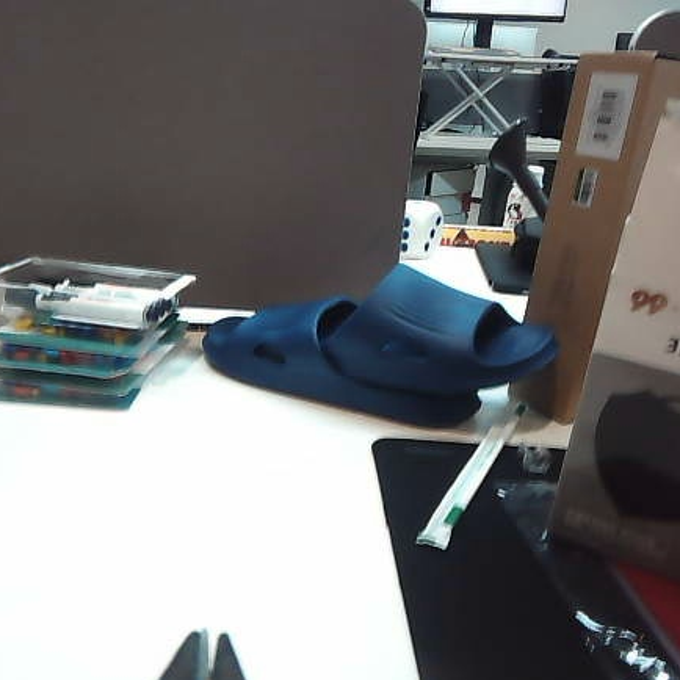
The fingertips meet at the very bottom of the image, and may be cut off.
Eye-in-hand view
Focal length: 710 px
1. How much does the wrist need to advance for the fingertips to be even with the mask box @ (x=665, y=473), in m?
The mask box @ (x=665, y=473) is 0.242 meters ahead.
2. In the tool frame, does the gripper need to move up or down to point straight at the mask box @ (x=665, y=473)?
Move the gripper down.
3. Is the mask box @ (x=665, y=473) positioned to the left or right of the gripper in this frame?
Right, as far as I can tell.
